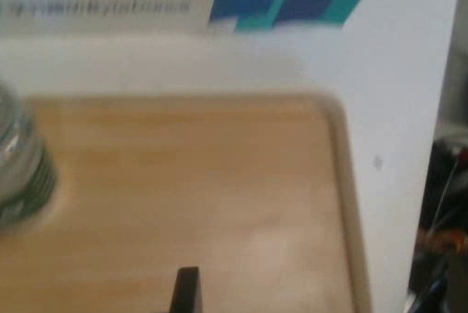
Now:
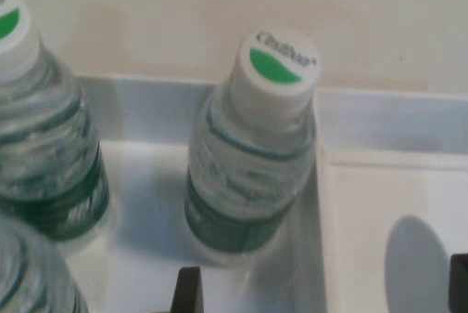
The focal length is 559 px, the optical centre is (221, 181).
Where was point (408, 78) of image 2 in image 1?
out of view
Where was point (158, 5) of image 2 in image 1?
out of view
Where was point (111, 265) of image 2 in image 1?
out of view
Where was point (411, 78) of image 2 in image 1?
out of view
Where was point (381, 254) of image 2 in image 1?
out of view
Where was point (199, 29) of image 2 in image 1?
out of view
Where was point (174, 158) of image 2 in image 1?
out of view
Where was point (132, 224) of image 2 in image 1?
out of view
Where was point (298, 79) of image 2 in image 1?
out of view
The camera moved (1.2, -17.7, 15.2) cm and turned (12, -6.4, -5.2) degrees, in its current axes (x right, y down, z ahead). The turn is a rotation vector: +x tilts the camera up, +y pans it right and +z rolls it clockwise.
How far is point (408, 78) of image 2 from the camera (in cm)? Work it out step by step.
Same point in image 1: out of view, so can't triangulate
Depth by eye ≈ 45.1 cm
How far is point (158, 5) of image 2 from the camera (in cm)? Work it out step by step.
Same point in image 1: out of view, so can't triangulate
Depth by eye ≈ 44.9 cm
